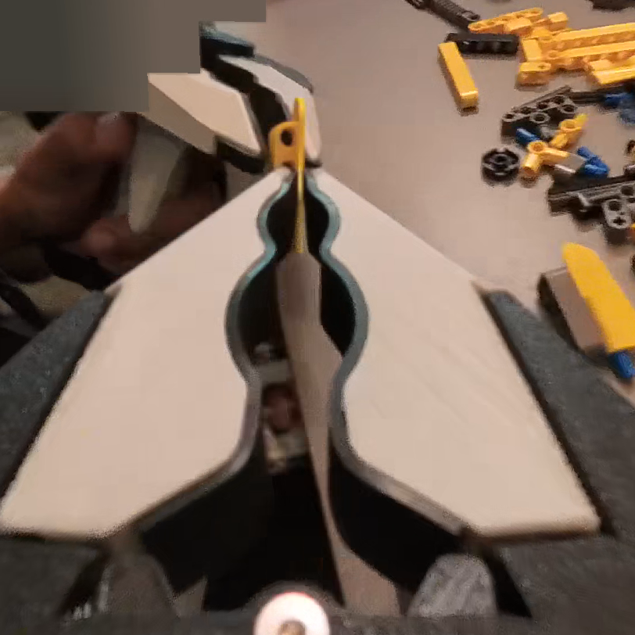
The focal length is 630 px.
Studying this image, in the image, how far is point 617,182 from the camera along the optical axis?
0.799 ft

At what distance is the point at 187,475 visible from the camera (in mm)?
72

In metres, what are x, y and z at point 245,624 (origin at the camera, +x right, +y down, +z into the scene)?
(-0.006, 0.025, 0.057)

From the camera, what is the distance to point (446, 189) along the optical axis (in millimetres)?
265

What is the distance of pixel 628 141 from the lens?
0.256 metres

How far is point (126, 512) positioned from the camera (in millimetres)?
69

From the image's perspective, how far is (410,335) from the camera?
9.0cm

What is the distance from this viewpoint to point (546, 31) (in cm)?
31.9

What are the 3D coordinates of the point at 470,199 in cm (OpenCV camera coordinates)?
(6.4, -5.1, 25.8)

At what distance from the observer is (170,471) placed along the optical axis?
0.237 ft

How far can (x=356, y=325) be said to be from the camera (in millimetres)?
94
